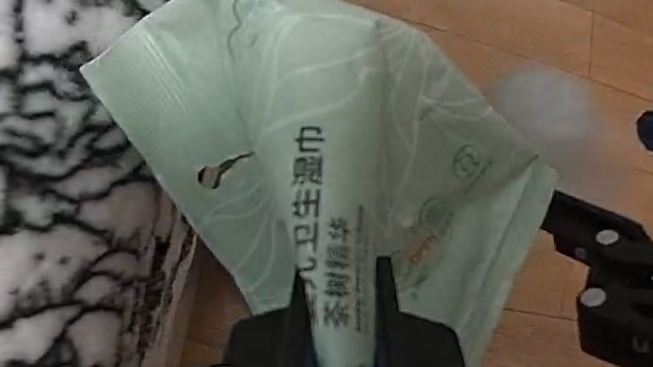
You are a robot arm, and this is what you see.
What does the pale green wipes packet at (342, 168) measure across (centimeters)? About 7.7 centimeters.
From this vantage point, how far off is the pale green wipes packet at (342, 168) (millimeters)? The depth is 110 millimeters.
